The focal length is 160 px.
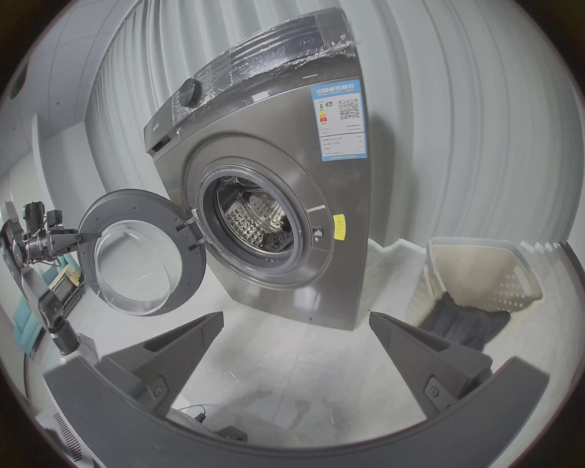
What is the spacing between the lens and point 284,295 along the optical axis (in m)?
0.514

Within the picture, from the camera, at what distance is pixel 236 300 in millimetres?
742

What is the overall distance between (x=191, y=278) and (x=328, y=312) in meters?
0.489

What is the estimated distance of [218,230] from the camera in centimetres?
49.4

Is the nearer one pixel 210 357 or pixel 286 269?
pixel 286 269

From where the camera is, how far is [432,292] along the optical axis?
0.296 metres

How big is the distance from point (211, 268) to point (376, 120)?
38.42 inches

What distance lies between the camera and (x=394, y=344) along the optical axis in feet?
0.224

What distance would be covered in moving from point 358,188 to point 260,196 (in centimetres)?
53.8

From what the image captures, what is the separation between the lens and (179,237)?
428mm

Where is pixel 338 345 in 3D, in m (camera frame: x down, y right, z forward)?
(0.426, 0.169, 0.507)

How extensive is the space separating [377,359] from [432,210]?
0.745 metres

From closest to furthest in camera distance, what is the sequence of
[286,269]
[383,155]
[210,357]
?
[286,269] < [210,357] < [383,155]

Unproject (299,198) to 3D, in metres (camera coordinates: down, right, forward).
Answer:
(-0.067, 0.012, 0.297)

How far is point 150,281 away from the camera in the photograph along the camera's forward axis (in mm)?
408

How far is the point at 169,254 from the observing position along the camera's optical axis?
0.425m

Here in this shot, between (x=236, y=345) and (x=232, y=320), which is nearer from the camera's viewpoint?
(x=236, y=345)

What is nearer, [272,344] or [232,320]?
[272,344]

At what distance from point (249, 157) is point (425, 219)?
912 millimetres

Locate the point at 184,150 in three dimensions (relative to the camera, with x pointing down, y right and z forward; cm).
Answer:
(-20.1, -26.6, 31.2)

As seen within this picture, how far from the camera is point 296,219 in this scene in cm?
32.1

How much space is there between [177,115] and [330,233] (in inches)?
16.85

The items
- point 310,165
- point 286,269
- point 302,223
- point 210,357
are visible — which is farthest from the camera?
point 210,357
